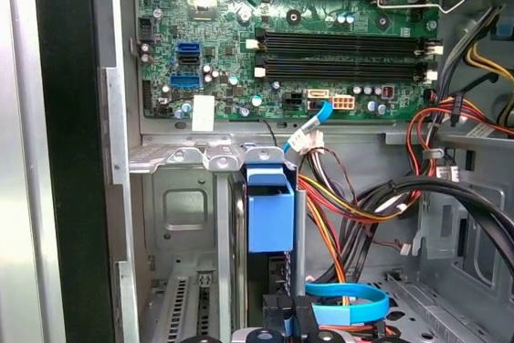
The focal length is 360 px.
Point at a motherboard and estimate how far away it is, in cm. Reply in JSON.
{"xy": [277, 32], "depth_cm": 28.1}
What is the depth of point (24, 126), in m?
0.13
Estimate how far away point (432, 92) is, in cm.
29.9
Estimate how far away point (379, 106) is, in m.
0.30
